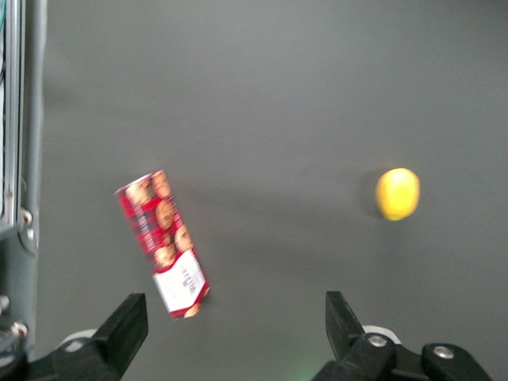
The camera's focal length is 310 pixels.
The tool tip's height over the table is 37.2 cm.
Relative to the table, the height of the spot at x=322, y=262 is 0.0 cm.
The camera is 51.6 cm above the table.
